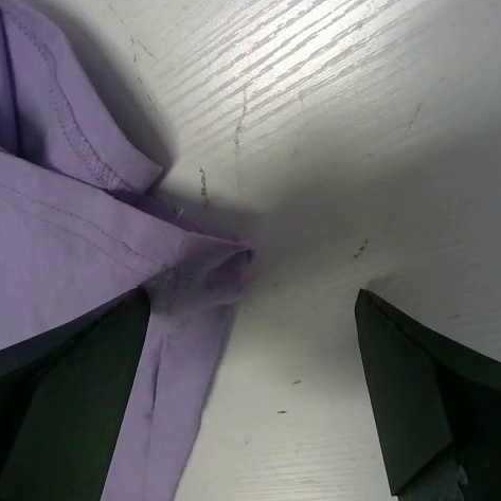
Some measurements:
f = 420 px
How deep is the purple cloth located at (34, 246) relative to the fingertips, in the gripper's pointing direction (mm)? 28
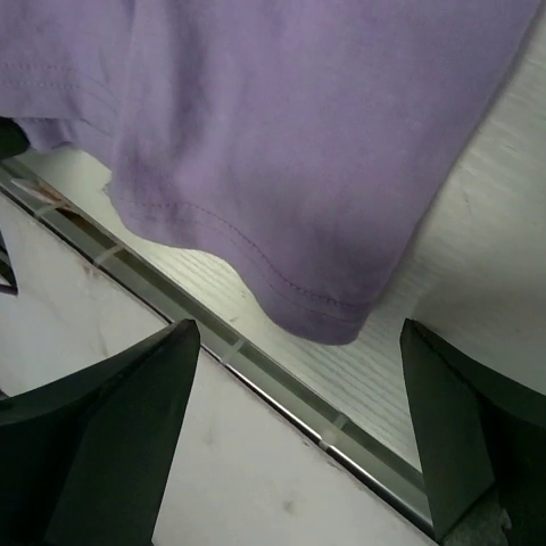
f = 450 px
How deep is the purple cloth located at (281, 137) relative to the fingertips, in the gripper's pointing direction (mm)? 39
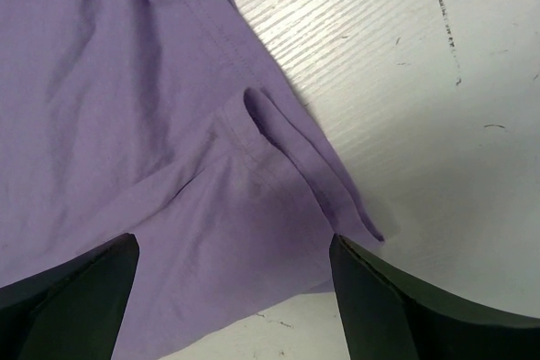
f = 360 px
How deep is the purple cloth located at (125, 105) relative to the fingertips, in the gripper's pointing direction (mm)? 111
